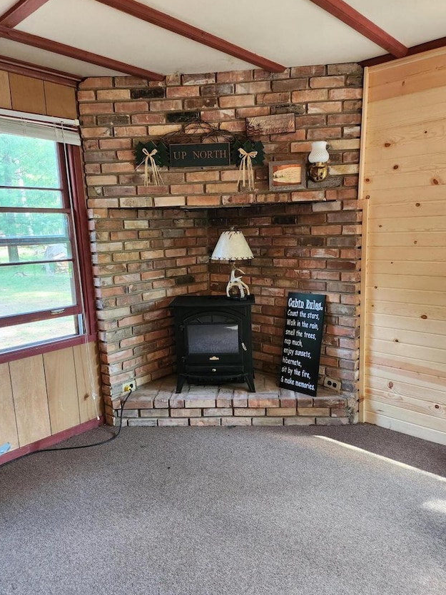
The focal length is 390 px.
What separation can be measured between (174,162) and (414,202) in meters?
1.58

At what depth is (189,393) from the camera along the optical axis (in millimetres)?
2927

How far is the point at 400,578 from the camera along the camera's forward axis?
158 centimetres

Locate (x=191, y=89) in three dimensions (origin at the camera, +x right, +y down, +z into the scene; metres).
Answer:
(-0.21, -1.37, 2.59)

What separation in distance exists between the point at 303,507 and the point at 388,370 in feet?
3.82

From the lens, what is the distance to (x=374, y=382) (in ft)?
9.10

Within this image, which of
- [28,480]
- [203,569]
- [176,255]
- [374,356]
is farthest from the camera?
[176,255]

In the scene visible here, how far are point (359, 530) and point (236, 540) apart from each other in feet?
1.91

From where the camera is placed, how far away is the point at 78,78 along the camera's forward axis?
2.58 meters

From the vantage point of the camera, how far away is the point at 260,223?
10.4ft

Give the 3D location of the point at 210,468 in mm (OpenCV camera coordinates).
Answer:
(-77, 1029, 2349)

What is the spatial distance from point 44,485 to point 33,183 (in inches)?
72.6

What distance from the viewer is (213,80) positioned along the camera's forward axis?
2.57 meters

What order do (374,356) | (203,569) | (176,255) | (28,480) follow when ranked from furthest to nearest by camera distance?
1. (176,255)
2. (374,356)
3. (28,480)
4. (203,569)

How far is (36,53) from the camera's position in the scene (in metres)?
2.21

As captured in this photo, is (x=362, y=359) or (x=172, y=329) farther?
(x=172, y=329)

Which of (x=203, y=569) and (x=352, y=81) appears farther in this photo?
(x=352, y=81)

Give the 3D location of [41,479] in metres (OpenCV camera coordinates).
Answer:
(-1.07, 1.07, 2.30)

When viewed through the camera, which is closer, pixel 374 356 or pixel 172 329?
pixel 374 356

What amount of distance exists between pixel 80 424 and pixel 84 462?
42cm

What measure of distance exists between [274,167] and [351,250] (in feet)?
2.57

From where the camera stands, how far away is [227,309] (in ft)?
9.38

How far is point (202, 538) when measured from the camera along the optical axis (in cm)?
181
